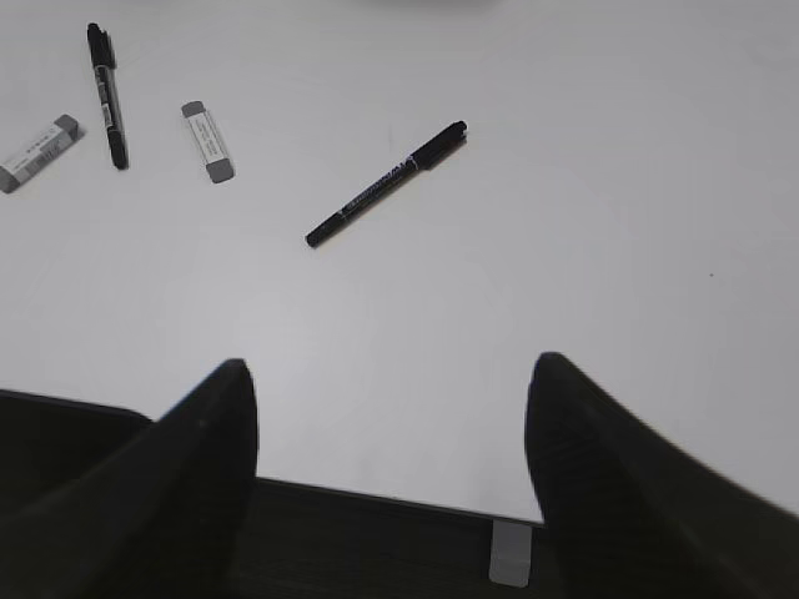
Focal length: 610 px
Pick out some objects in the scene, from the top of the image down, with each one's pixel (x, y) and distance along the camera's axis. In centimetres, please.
1. black marker pen: [102, 58], 44.6 cm
2. gray and white eraser: [63, 132], 41.1 cm
3. black marker pen: [427, 156], 40.6 cm
4. gray and white eraser: [219, 165], 40.2 cm

